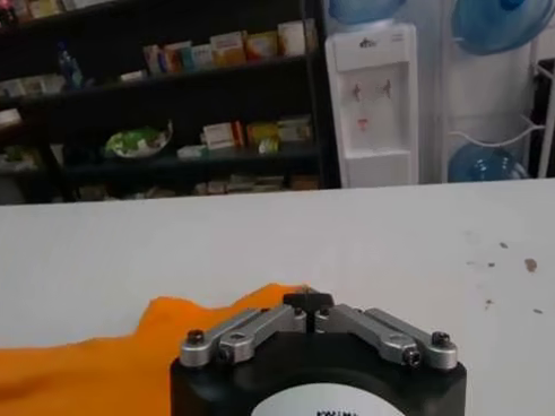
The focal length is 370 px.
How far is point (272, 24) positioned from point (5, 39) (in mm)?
1496

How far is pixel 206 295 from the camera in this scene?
0.34 meters

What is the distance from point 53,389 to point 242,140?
1.61 m

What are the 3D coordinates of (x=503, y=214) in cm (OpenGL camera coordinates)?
(22.5, -0.6, -36.0)

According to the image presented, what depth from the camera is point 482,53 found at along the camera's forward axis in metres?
1.20

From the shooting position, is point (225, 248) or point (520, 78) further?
point (520, 78)

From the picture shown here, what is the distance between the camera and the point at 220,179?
6.674 ft

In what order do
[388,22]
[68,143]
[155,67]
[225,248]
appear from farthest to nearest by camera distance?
[68,143] > [155,67] > [388,22] > [225,248]

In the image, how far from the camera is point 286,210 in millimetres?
456

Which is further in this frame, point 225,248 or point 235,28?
point 235,28

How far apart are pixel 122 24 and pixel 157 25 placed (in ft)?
0.62

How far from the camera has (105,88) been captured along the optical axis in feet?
5.68

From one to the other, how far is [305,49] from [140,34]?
90.4 centimetres

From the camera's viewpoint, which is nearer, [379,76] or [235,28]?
[379,76]

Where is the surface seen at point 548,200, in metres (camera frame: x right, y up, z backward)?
(0.274, 0.007, -0.364)

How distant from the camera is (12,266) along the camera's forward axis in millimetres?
471

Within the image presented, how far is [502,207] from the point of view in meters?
0.37

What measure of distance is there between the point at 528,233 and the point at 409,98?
1.06 m

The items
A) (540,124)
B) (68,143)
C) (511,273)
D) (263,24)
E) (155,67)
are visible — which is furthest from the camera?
(68,143)

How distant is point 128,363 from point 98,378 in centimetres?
2.2

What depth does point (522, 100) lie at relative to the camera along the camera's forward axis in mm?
1514

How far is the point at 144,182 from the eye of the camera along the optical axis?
224.2 centimetres

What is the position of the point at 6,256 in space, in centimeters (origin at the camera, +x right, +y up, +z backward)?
(-36.2, -6.4, -50.0)
